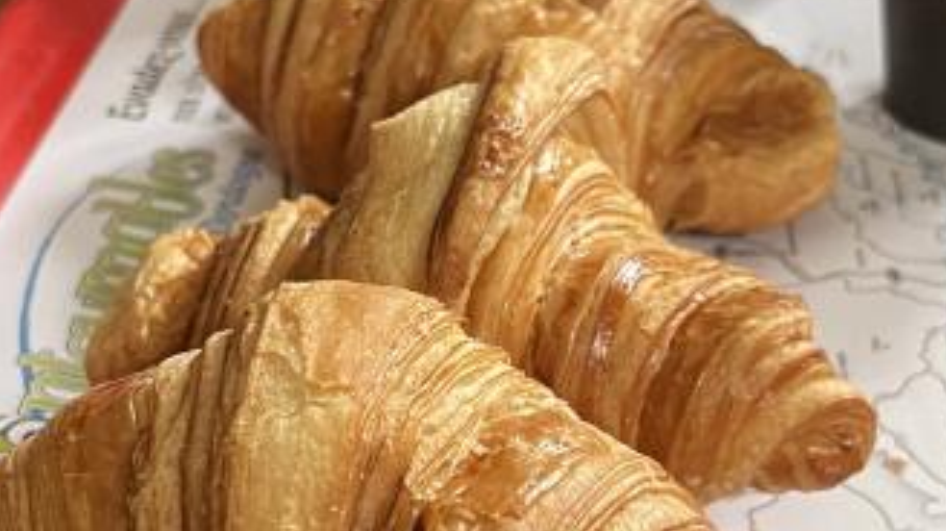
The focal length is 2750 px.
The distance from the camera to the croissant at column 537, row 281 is 44.8 cm.
